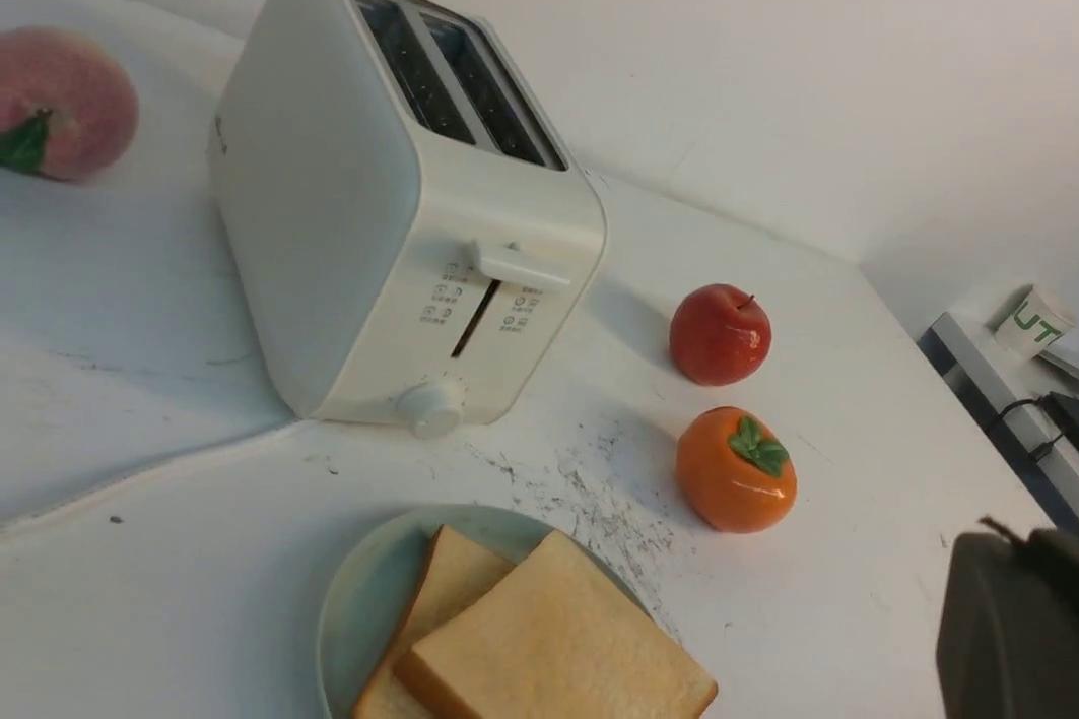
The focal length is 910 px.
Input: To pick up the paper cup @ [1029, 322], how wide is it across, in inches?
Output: About 4 in, judging by the image.
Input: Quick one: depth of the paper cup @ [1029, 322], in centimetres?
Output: Its depth is about 135 cm.
